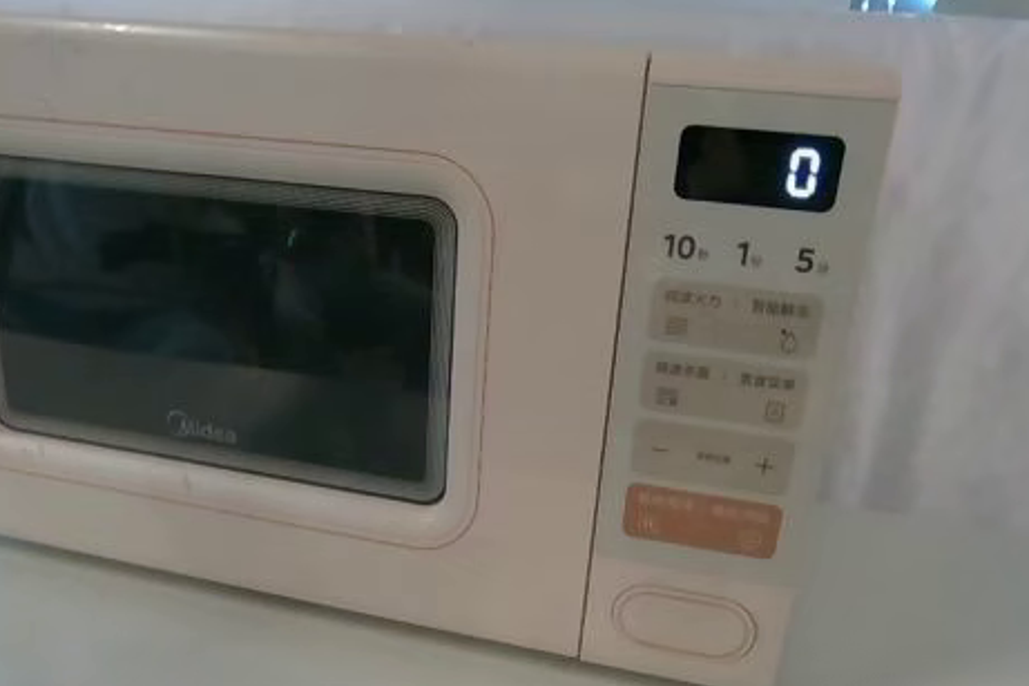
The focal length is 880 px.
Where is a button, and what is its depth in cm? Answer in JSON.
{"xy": [686, 622], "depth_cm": 35.6}
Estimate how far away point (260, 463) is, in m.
0.389
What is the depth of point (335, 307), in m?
0.352
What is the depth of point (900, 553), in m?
0.516
